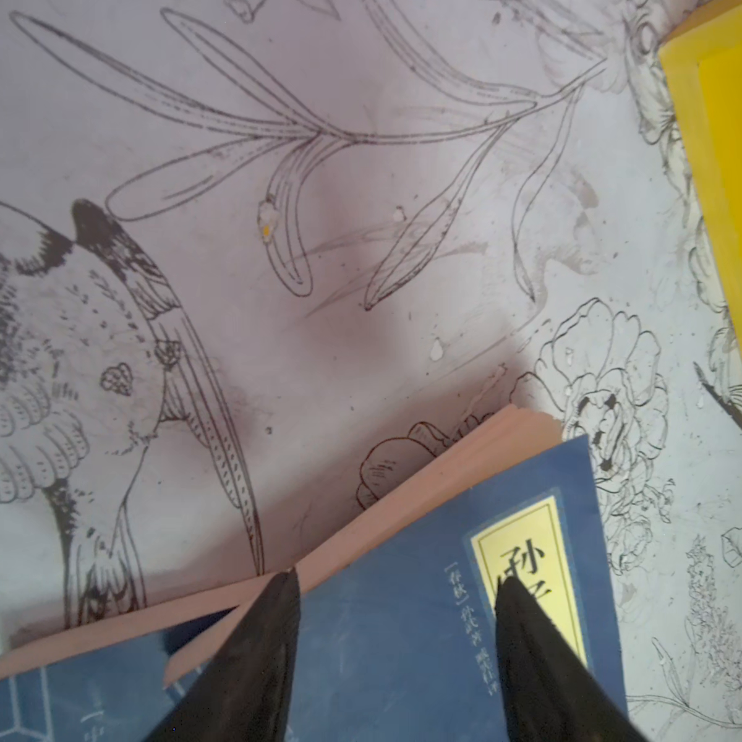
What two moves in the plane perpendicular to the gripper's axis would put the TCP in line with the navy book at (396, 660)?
It's 0.001 meters to the right and 0.040 meters down in the gripper's frame.

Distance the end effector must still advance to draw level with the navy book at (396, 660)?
Close to 0.011 meters.

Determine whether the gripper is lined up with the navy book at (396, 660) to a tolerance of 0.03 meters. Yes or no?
no

